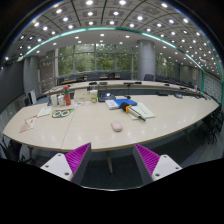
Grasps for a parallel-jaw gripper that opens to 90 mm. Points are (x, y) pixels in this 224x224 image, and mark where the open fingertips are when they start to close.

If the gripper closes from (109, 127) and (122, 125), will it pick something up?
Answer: Yes

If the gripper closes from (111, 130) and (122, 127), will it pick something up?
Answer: Yes

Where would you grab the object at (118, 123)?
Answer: [[110, 128], [123, 127]]

